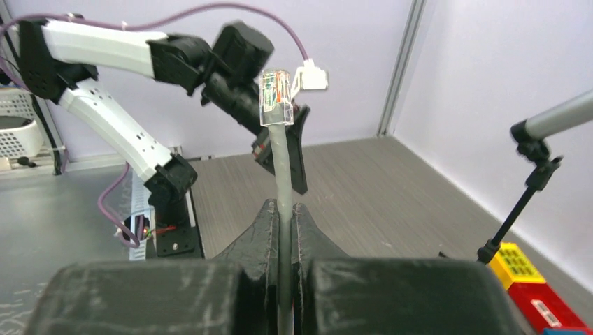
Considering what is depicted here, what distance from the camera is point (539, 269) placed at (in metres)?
0.634

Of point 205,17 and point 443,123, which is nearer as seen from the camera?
point 205,17

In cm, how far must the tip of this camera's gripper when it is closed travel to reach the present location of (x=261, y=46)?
29.8

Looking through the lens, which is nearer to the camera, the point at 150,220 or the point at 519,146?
the point at 519,146

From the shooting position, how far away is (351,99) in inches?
40.53

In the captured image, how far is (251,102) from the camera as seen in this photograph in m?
0.425

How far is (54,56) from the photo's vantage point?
45.2 centimetres

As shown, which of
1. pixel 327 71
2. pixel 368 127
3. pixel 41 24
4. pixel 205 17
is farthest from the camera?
pixel 368 127

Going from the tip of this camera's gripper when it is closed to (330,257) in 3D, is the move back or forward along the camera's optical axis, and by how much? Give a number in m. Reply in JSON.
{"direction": "back", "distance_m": 0.071}

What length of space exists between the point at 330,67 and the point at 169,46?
0.621m

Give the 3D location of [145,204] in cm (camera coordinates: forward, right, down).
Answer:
(68.1, -33.4, 7.6)

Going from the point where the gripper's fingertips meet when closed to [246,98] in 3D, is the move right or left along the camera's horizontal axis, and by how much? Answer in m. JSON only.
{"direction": "left", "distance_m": 0.062}

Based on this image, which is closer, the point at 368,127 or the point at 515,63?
the point at 515,63

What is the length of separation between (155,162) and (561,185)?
83.8 centimetres

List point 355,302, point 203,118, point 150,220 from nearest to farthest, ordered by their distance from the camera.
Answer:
point 355,302 < point 150,220 < point 203,118

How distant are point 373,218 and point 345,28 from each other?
0.551 meters

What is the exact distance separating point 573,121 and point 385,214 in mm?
432

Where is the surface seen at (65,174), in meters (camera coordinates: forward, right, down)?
(0.749, -0.569, 0.009)

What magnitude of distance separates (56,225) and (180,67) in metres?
0.468

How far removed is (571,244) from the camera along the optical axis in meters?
0.643

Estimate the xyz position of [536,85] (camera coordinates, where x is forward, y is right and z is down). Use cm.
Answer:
(66.2, 54.0, -19.1)

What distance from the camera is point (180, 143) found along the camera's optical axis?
0.898 m

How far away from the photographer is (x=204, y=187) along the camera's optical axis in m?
0.761

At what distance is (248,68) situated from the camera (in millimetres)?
395

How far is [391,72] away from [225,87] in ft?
2.541

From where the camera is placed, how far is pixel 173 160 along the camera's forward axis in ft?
1.909

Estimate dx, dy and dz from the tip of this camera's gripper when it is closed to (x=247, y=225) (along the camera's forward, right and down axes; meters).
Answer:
(0.514, -0.097, 0.101)
